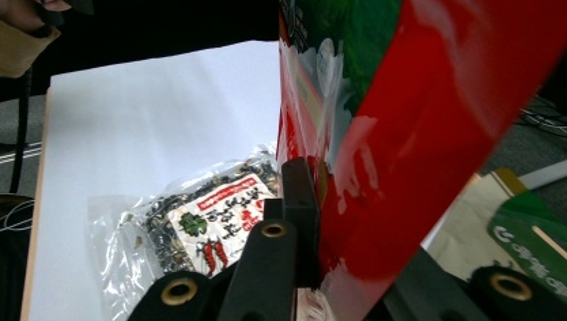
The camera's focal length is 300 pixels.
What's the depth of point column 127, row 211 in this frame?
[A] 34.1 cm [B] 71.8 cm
[A]
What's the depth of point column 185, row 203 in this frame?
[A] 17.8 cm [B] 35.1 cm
[B]
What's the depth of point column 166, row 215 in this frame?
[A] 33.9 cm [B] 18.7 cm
[A]
